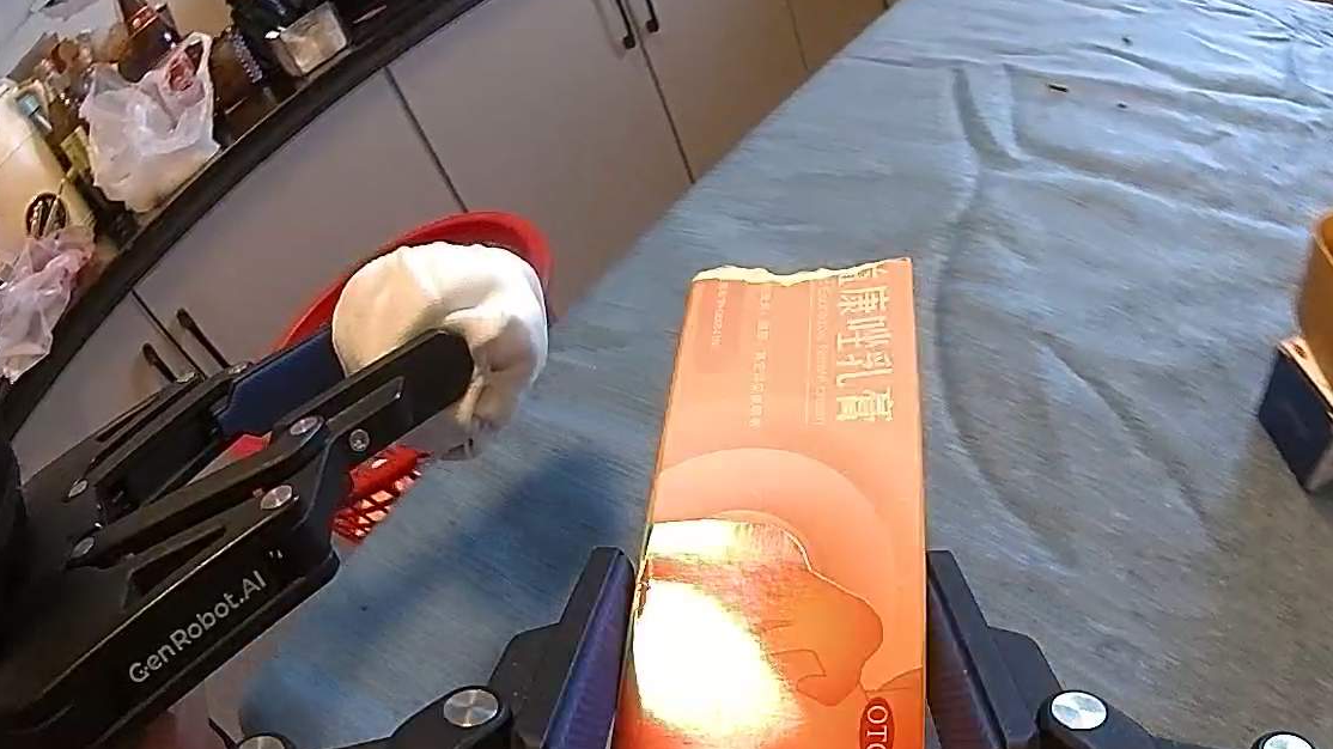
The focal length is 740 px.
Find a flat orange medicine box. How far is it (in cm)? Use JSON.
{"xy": [791, 530], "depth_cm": 11.4}
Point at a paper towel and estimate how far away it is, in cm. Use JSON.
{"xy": [445, 316], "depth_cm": 17.0}
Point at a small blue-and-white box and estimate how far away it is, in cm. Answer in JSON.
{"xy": [1316, 430], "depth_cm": 17.0}
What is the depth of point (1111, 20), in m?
0.41
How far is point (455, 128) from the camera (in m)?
0.83
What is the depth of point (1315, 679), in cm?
14.4
